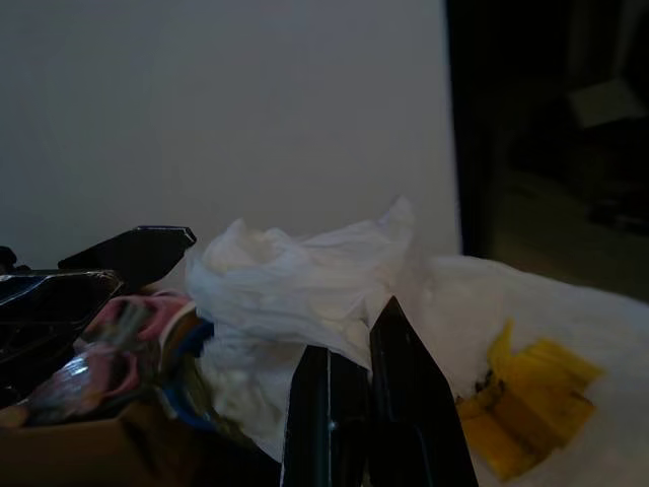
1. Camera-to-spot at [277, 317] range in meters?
0.09
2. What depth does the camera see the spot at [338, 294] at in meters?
0.09
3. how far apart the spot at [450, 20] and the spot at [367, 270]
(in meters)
0.52
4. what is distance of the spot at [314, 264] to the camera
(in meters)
0.10
